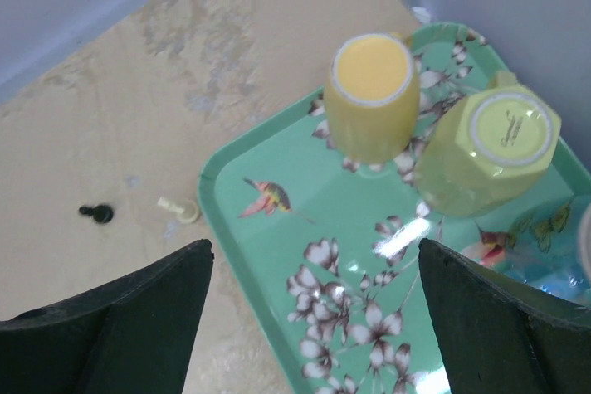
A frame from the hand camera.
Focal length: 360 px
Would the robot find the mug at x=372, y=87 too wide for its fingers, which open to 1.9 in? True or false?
True
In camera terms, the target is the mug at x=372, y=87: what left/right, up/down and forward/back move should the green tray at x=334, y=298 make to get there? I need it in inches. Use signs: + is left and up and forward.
[-0.8, 6.4, -3.2]
